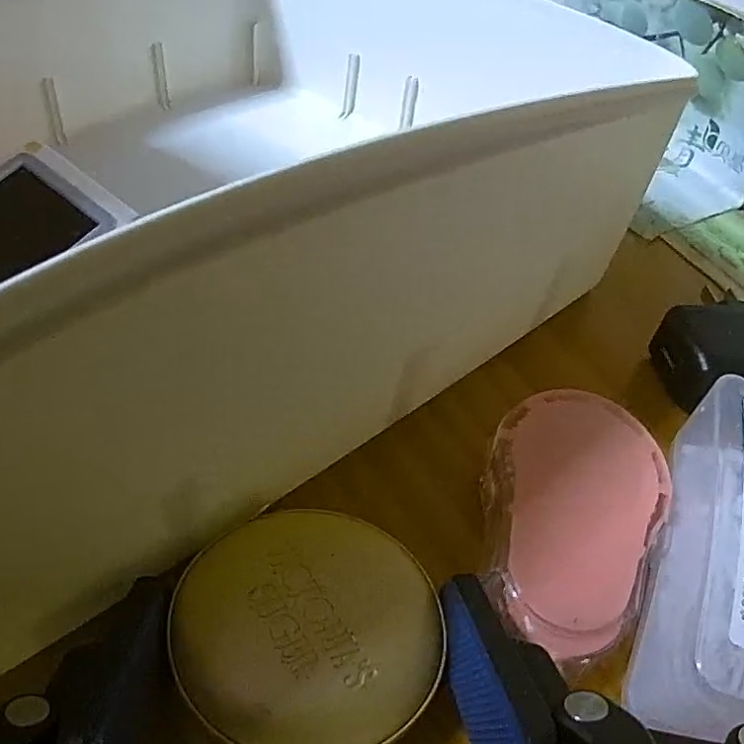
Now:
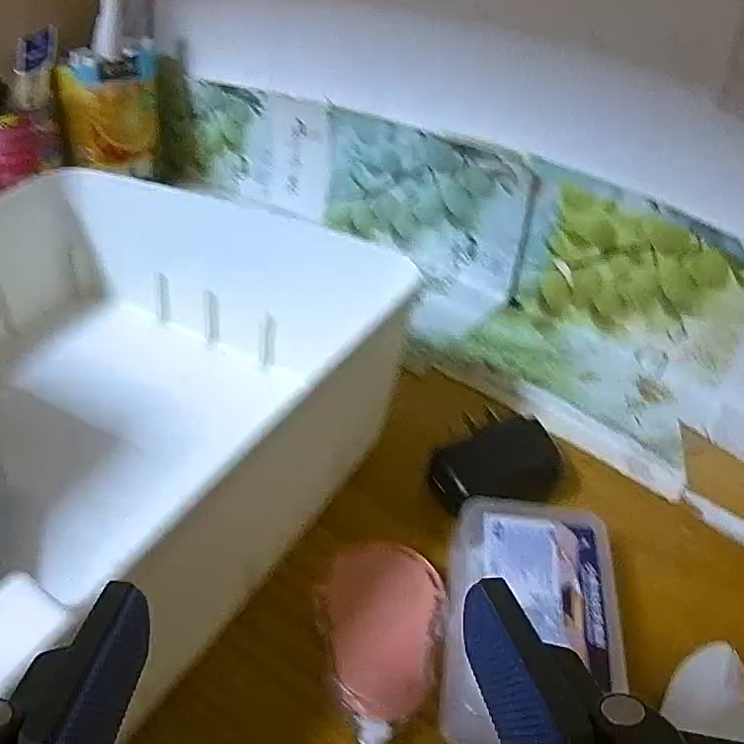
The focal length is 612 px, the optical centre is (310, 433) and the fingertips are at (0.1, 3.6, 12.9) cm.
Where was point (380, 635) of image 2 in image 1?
[580, 525]
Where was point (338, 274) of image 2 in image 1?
[577, 54]
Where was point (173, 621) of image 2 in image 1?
[283, 394]
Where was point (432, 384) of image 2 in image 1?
[660, 254]
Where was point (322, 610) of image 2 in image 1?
[502, 464]
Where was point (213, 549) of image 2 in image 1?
[369, 290]
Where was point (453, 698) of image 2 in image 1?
[654, 646]
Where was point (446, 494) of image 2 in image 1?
[676, 374]
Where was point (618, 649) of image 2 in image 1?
out of view
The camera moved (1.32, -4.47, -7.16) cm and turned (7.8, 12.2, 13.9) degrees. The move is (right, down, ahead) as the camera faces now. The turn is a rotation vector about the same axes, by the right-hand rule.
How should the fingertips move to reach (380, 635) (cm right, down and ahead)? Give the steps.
Same point in image 1: (580, 525)
Lens distortion: too large to triangulate
Depth ≈ 20.6 cm
Right of the camera ≈ 2.5 cm
Down from the camera ≈ 7.1 cm
Offset = (right, down, depth) - fingertips = (2.5, 7.1, 20.6) - (0.1, 3.6, 12.9) = (2.4, 3.5, 7.7) cm
Between the fingers? no
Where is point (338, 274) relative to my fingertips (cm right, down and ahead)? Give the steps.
Same point in image 1: (577, 54)
Lens distortion: too large to triangulate
Depth ≈ 27.0 cm
Right of the camera ≈ 1.3 cm
Down from the camera ≈ -7.2 cm
Offset = (right, down, depth) - fingertips = (1.3, -7.2, 27.0) - (0.1, 3.6, 12.9) = (1.2, -10.8, 14.1) cm
Between the fingers? no
